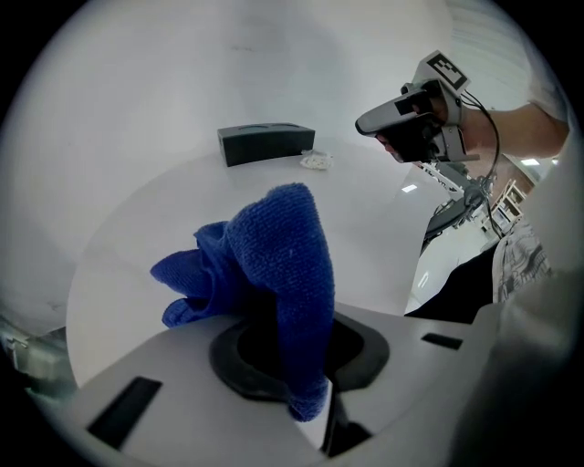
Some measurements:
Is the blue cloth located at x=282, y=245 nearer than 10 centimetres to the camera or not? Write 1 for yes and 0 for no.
1

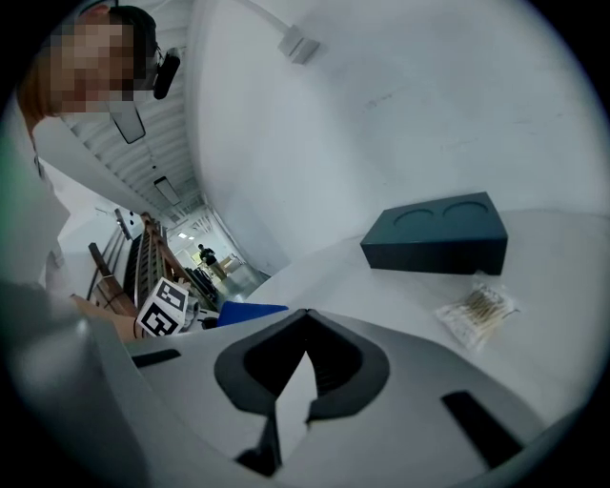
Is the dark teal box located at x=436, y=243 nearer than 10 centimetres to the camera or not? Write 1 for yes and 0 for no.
0

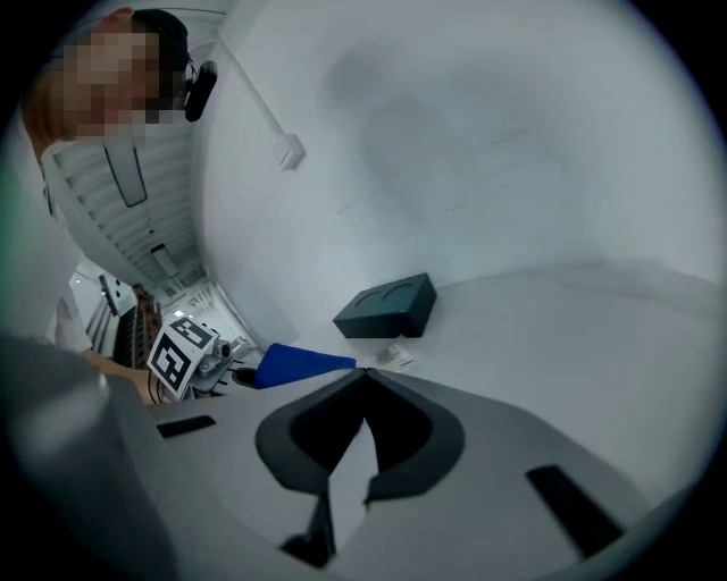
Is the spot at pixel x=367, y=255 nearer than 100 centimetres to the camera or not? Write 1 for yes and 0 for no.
1

